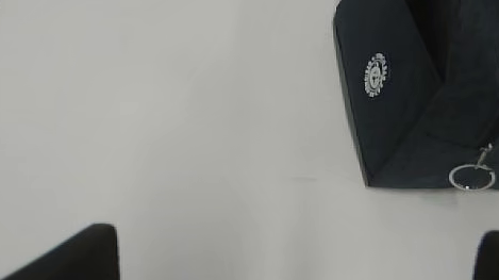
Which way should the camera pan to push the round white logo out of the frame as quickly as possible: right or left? left
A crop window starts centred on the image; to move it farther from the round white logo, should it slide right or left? left
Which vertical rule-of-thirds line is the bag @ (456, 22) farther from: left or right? left
